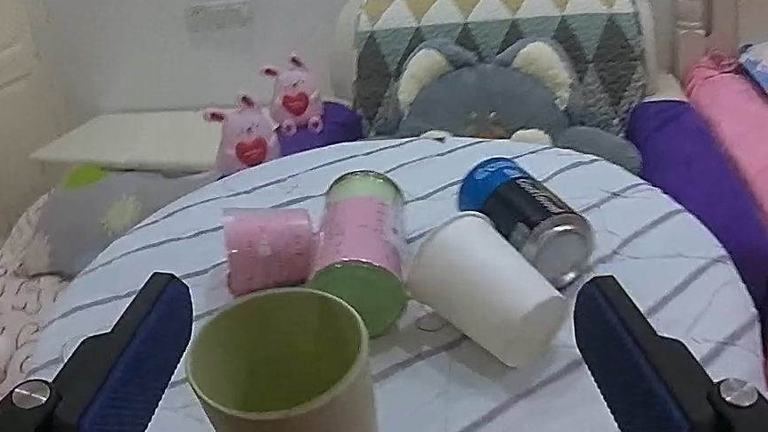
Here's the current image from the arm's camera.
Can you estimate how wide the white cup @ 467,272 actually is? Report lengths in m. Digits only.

0.058

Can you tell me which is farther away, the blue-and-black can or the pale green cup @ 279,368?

blue-and-black can

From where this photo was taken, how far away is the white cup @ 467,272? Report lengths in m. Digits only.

0.317

